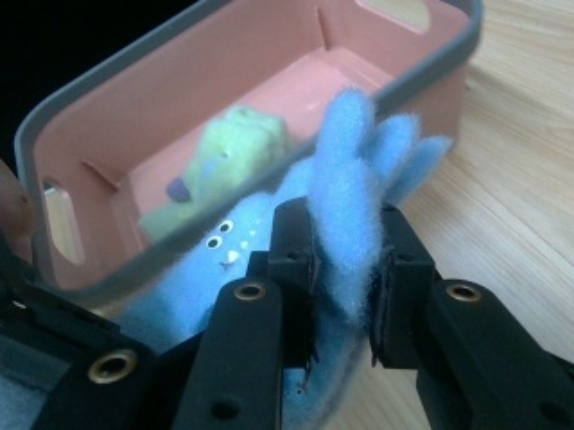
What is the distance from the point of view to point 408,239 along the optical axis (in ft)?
0.275

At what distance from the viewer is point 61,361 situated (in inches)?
2.90

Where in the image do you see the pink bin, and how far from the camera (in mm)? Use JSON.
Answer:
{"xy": [212, 54], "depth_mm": 320}

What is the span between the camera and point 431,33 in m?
0.241

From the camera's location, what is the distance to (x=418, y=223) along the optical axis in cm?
23.7

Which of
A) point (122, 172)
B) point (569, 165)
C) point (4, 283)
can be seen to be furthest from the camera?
point (122, 172)

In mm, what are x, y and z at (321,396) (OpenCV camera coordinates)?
(8, 39, 83)

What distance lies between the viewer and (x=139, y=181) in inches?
13.28

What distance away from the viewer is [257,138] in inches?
9.21

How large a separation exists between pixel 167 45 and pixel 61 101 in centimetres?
8.9

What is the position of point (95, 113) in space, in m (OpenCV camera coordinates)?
(-0.149, -0.079, 0.305)

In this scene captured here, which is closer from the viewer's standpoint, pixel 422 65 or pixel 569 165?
pixel 422 65

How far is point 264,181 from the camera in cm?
17.6

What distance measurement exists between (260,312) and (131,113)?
11.69 inches

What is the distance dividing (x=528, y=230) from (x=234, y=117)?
19.2 cm

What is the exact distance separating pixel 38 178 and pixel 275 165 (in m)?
0.174

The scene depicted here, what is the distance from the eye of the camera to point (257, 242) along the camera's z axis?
114mm

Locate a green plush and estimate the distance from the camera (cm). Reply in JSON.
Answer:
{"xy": [228, 156], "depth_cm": 24.0}

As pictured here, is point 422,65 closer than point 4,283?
No
